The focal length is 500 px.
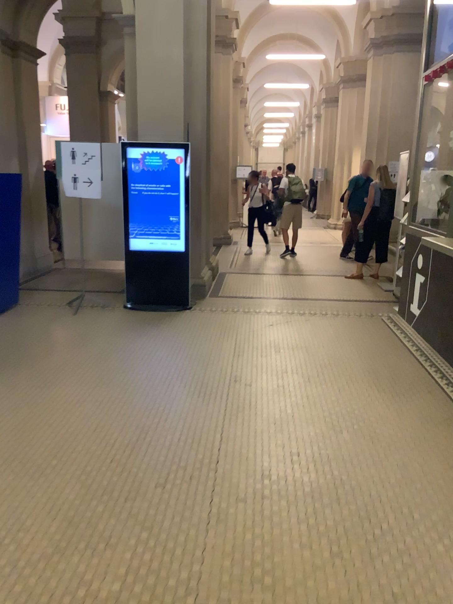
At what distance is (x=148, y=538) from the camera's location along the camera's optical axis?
207cm

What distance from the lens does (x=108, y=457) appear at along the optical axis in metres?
2.64

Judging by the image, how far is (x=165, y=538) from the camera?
6.79 feet

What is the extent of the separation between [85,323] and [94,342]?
0.53 meters

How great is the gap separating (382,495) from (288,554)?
633 mm

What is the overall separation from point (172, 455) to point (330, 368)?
166 cm

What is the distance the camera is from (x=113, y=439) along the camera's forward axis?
9.29 ft

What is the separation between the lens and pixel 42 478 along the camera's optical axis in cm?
245

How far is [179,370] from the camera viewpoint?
150 inches

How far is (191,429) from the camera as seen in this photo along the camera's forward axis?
9.68 ft

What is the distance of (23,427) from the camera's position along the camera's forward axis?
2.94 metres

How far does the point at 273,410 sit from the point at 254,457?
568mm

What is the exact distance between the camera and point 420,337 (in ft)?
14.6

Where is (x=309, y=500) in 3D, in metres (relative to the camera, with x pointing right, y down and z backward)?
(0.39, 0.95, -2.33)

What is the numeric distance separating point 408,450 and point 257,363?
1.44 meters

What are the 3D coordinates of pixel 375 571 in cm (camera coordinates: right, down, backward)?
(57, 105, -191)

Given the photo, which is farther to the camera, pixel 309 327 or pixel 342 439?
pixel 309 327

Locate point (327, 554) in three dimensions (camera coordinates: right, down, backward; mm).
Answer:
(404, 1023, -1992)

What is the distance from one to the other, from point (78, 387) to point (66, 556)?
1.63m
